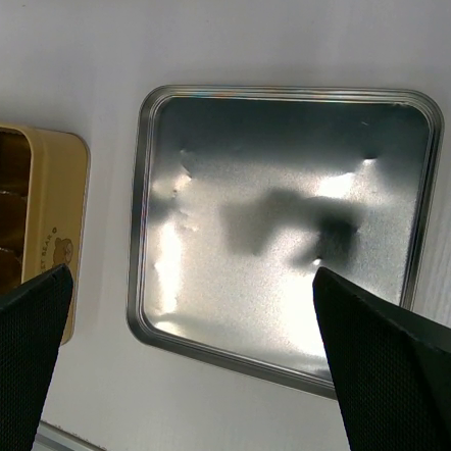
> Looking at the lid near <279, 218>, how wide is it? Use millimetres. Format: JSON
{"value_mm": 192}
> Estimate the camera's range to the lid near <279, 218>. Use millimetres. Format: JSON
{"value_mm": 257}
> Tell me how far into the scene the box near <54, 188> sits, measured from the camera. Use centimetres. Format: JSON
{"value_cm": 28.2}
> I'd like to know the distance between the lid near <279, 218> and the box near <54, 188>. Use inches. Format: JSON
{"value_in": 6.2}
